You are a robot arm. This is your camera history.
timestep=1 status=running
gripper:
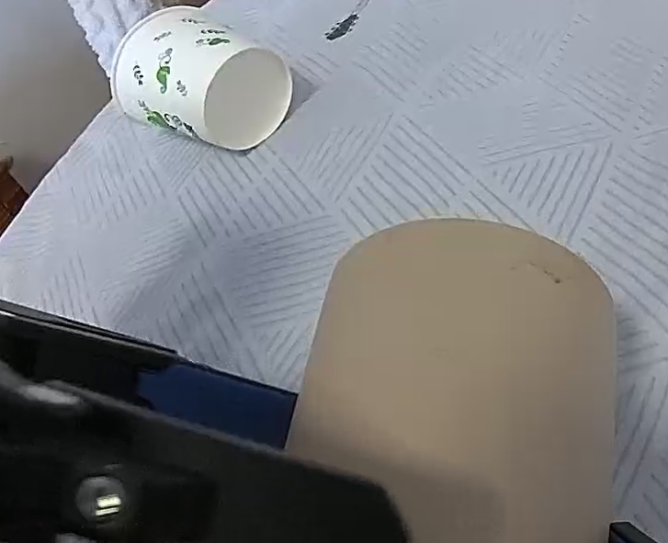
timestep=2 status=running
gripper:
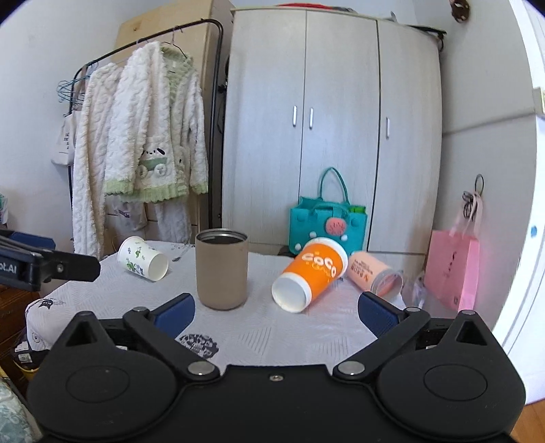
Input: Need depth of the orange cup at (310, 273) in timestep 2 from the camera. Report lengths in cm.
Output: 35.9 cm
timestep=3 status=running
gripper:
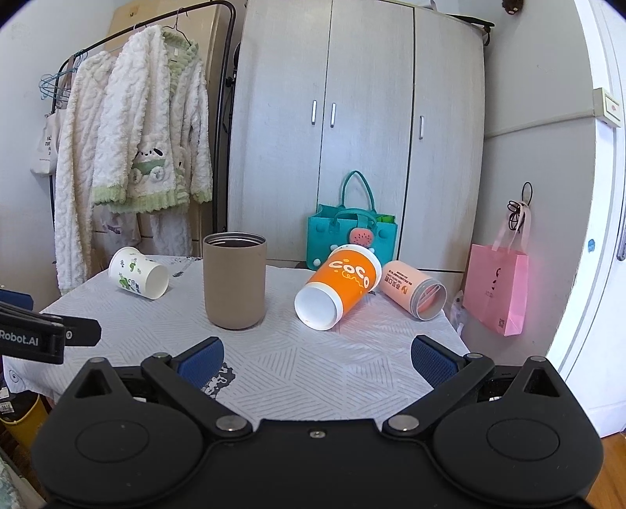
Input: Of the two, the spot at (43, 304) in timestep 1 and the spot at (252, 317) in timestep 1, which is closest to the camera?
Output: the spot at (252, 317) in timestep 1
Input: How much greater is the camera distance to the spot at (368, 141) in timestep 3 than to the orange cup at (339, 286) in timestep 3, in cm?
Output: 66.6 cm
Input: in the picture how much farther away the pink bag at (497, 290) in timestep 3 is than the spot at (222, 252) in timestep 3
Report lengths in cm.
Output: 52.7 cm
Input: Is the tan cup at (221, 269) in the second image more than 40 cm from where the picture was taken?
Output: no
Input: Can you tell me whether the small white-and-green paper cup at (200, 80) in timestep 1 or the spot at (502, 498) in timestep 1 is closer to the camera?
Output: the spot at (502, 498) in timestep 1
